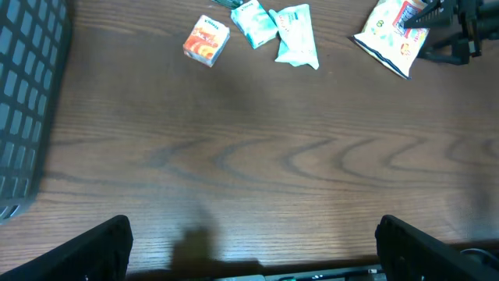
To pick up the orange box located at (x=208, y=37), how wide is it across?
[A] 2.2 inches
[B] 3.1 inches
A
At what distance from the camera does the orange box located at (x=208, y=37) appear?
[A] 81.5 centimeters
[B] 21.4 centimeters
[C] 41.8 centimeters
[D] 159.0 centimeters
C
